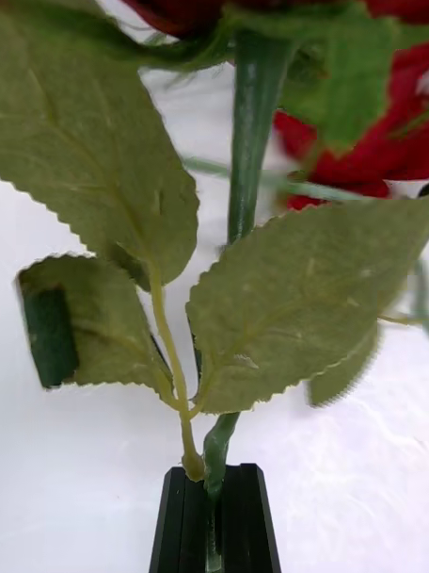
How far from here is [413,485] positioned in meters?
0.202

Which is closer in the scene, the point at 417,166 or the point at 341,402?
the point at 417,166

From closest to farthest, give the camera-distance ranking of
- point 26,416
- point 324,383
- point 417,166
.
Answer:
point 417,166 → point 324,383 → point 26,416

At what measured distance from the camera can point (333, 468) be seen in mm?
206

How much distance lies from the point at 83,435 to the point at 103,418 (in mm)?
17

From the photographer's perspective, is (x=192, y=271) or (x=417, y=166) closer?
(x=417, y=166)

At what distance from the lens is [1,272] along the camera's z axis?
0.228 metres

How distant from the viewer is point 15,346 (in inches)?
8.93

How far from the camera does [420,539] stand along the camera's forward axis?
0.201 metres

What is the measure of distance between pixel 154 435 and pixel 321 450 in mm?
96

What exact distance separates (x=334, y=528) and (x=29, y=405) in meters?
0.194

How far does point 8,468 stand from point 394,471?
0.757 feet

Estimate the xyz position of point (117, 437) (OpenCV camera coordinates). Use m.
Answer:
(-0.059, 0.091, 0.219)

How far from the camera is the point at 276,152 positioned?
8.19 inches

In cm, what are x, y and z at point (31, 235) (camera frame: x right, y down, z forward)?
(-11.3, -3.2, 22.6)

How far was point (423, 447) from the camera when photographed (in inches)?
7.92

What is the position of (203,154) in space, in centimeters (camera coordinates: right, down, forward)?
(-0.6, -7.7, 21.5)

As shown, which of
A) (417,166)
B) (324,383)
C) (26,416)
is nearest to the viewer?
(417,166)

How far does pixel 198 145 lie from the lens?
21.6 centimetres

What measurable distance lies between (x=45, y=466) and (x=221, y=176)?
20.6cm

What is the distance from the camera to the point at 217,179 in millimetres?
214
